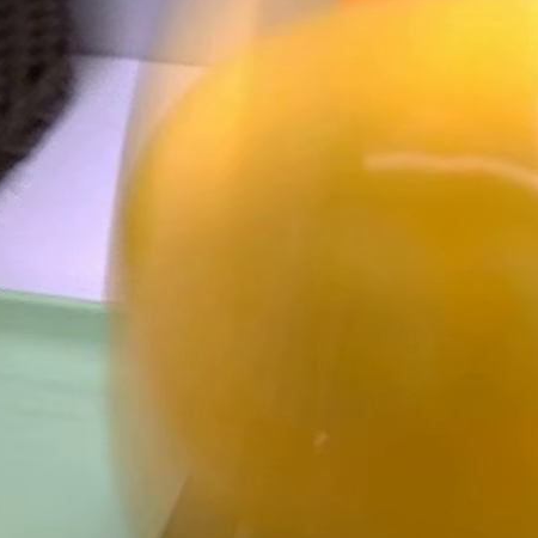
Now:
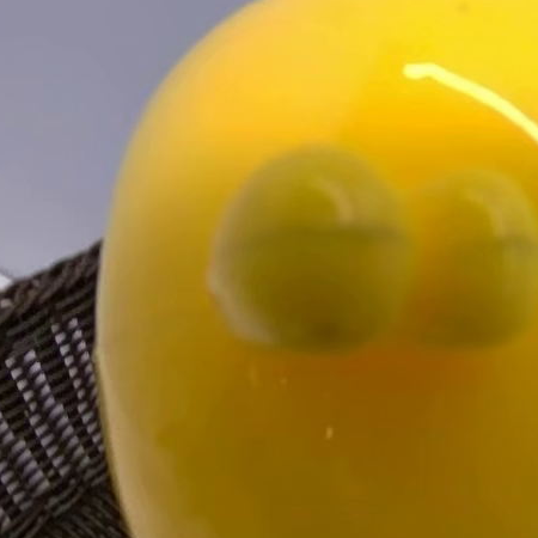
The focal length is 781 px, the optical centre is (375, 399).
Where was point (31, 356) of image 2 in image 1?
out of view
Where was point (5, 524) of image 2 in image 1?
out of view
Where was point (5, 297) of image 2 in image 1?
out of view
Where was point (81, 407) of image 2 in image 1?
out of view
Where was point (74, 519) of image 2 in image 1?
out of view
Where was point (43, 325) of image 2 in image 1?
out of view
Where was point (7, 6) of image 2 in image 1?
out of view
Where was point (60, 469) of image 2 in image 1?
out of view
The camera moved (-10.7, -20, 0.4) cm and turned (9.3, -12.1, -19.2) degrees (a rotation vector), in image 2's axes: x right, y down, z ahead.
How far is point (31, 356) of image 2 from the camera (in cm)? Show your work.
Same point in image 1: out of view, so can't triangulate
Depth ≈ 32.4 cm
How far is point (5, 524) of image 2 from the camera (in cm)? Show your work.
Same point in image 1: out of view, so can't triangulate
Depth ≈ 32.3 cm
